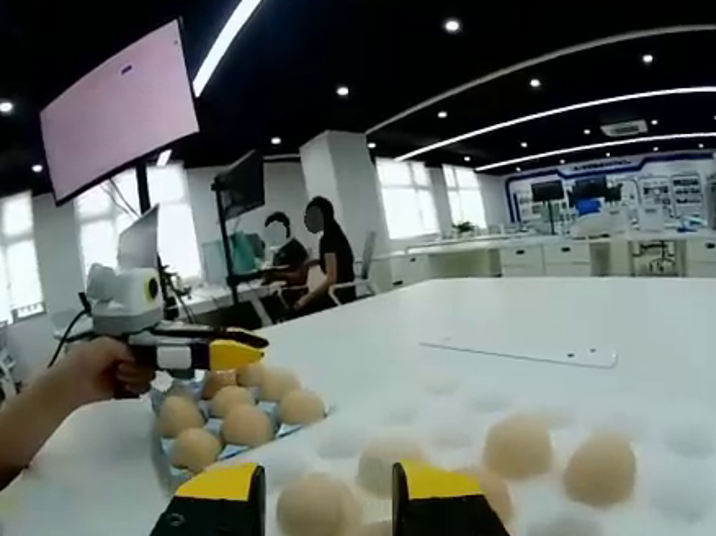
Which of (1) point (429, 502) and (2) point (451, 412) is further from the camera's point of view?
(2) point (451, 412)

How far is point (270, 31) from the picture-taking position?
2399 millimetres

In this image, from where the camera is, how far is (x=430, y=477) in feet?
0.29

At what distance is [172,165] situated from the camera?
169.53 inches

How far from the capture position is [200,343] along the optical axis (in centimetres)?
27.8

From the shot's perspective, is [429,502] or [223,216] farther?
[223,216]

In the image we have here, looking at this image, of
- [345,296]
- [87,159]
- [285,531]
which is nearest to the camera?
[285,531]

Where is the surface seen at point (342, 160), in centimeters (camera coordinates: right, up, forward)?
(-19.1, 145.5, 451.4)

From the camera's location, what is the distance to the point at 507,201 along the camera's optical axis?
6.67 metres

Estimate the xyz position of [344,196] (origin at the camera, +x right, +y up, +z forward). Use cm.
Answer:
(-17.3, 94.0, 448.4)

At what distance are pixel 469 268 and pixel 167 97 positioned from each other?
3.06m

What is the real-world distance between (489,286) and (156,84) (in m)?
1.04

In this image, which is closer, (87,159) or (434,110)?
(87,159)

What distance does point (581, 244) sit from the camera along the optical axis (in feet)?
7.05

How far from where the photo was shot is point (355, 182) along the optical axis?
4.63 meters

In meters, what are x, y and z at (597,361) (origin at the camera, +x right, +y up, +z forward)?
(0.278, -0.097, 0.315)

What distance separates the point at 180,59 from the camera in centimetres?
65.9

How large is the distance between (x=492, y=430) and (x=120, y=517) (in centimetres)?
27.0

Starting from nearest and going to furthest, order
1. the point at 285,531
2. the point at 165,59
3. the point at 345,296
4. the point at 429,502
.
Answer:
the point at 429,502, the point at 285,531, the point at 165,59, the point at 345,296

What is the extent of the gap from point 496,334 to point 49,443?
658 millimetres

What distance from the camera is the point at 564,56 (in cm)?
289.6

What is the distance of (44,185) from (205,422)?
200.47 inches

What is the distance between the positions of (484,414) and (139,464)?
30.7 centimetres
